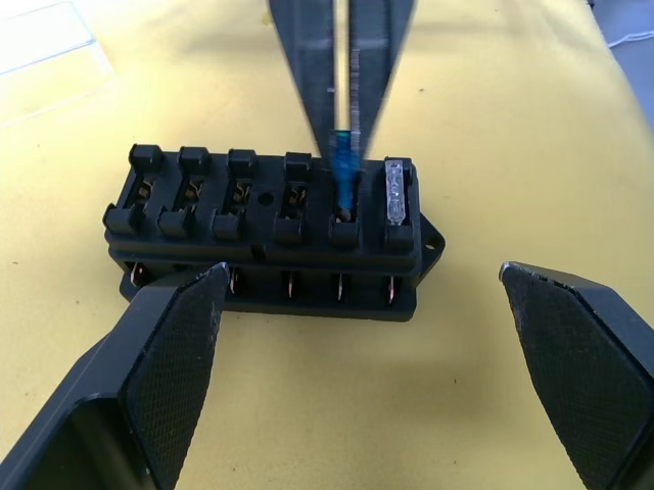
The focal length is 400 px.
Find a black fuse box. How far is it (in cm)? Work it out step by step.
Location: (194, 208)
Opposite edges: (104, 223), (444, 241)
Span in pixels = √((444 - 104)² + (241 - 223)²) = 340 px
Physical span ≈ 9.8 cm
Depth = focal length · physical span / span in pixels = 400 · 9.8 / 340 = 11.5 cm
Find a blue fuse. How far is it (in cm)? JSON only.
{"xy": [345, 160], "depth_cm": 10.4}
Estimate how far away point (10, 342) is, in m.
0.117
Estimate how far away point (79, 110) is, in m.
0.167
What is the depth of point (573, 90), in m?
0.175
